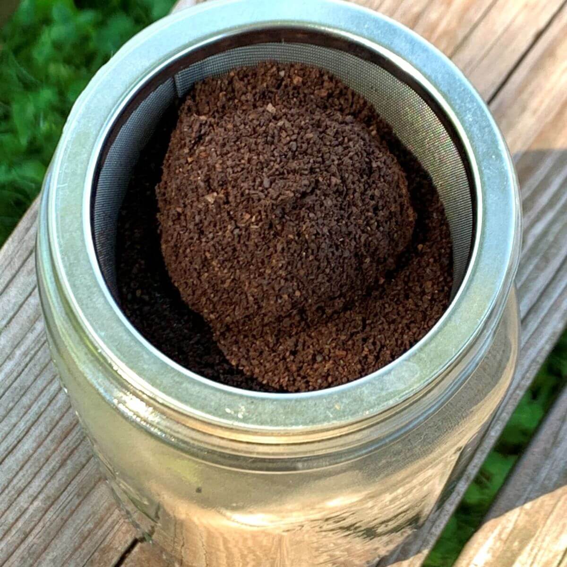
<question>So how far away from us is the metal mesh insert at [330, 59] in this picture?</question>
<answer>22.0 centimetres.</answer>
